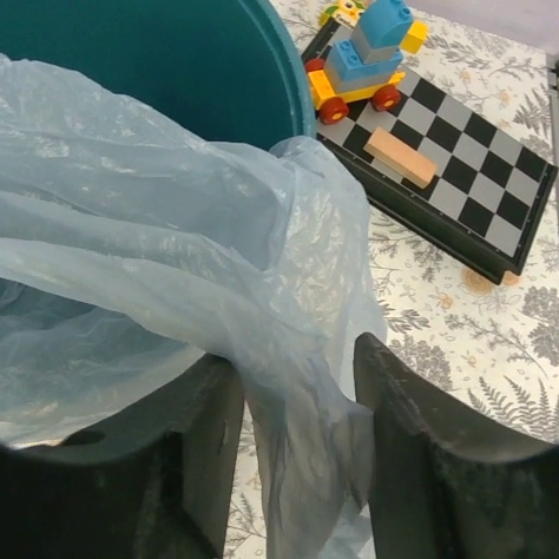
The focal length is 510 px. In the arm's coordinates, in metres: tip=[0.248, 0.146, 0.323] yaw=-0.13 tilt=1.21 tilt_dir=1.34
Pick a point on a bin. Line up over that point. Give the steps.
Bin: at (151, 52)
Spot straight below the gripper: (299, 344)
Gap right in the image ~ -0.062 m
Gap up in the image ~ 0.197 m
Image right, in the arm's axes = (cos(yaw), sin(yaw)) = (cos(-0.13), sin(-0.13)) = (0.992, -0.130)
Image up, in the arm's axes = (-sin(yaw), cos(yaw)) = (0.130, 0.992)
Move = gap right * image right + gap up * image up = -0.062 * (0.992, -0.130) + 0.197 * (0.130, 0.992) = (-0.036, 0.203) m
Goal = tip + move = (0.248, 0.146) + (-0.036, 0.203) = (0.212, 0.349) m
Distance to move = sqrt((-0.036)**2 + 0.203**2) = 0.206 m
Already lined up (within 0.02 m)? 0.206 >= 0.02, so no
